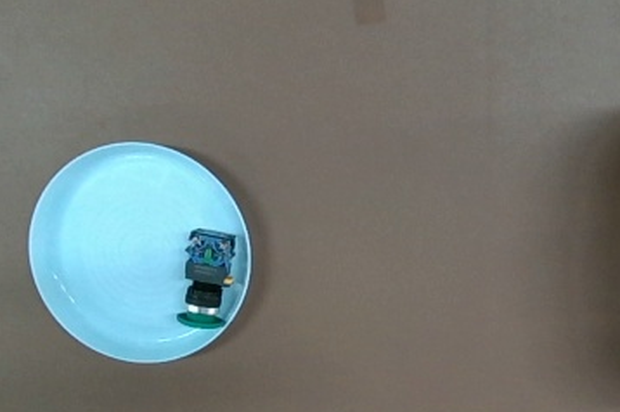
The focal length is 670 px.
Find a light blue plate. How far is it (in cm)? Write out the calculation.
Pixel: (113, 222)
Opposite edges: (140, 142), (140, 360)
Size in the image = 360 - 142 = 218 px
Physical size ≈ 18.4 cm
Distance from the camera = focal length · physical size / size in the image = 670 · 18.4 / 218 = 56.6 cm
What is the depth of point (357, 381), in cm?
58.9
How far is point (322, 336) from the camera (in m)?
0.582
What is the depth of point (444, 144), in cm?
54.7
